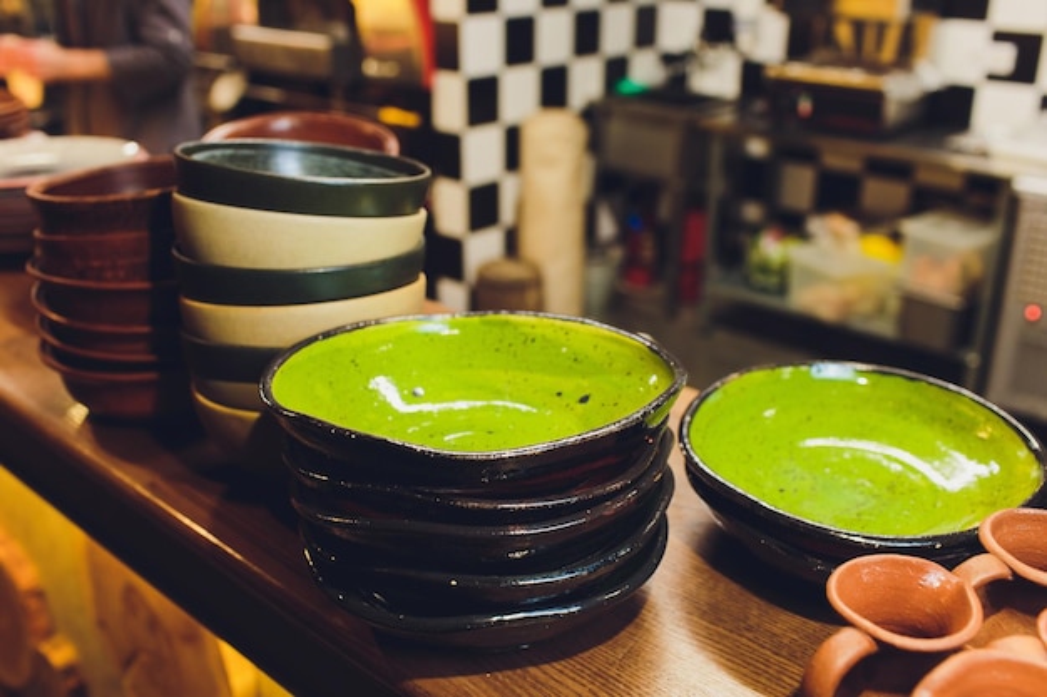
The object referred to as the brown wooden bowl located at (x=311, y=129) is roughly 14 centimeters long.
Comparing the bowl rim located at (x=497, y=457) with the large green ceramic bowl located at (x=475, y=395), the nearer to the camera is the bowl rim.
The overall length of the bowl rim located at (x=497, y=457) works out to 20 centimeters.
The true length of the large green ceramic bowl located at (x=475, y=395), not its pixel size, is 23 centimeters.
